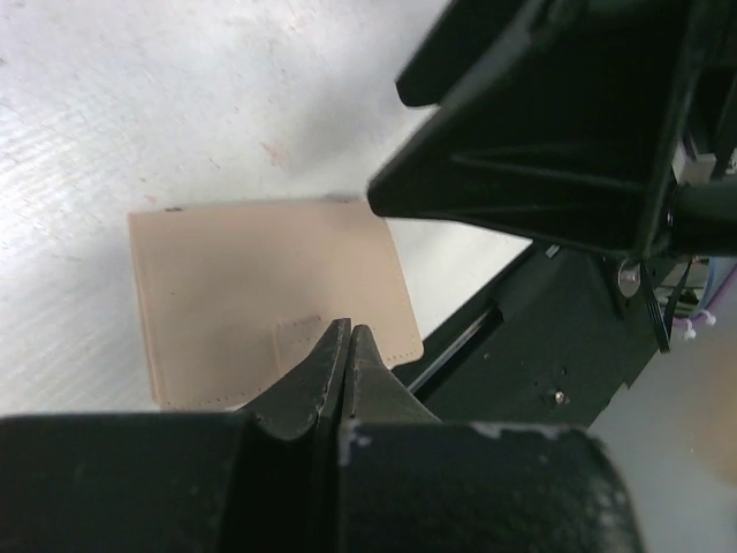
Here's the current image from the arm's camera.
Which is closest to the camera between point (x=279, y=327) and point (x=278, y=103)? point (x=279, y=327)
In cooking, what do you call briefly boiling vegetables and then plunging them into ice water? Blanching
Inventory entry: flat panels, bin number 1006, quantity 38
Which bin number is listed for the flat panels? The flat panels are listed under bin number 1006.
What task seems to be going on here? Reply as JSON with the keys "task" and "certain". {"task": "positioning a gripper near a flat tan rectangular piece, possibly to pick it up or handle it", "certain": false}
how far the point at (x=259, y=277) from point (x=37, y=182)
Answer in mm. about 83 mm
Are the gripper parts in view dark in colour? Yes, they are black.
What depth does the camera see point (x=661, y=20) at (mm)? about 82 mm
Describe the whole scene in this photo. A flat, tan rectangular piece lies on a pale, scuffed surface, with dark gripper parts reaching in from the bottom and upper right. A black structure with a slot and metal fasteners runs along the edge of the surface. Some cables are visible at the far right, above a grey area that looks like the floor.
From this vantage point, how far off is the point at (x=259, y=277) (mm)? about 172 mm
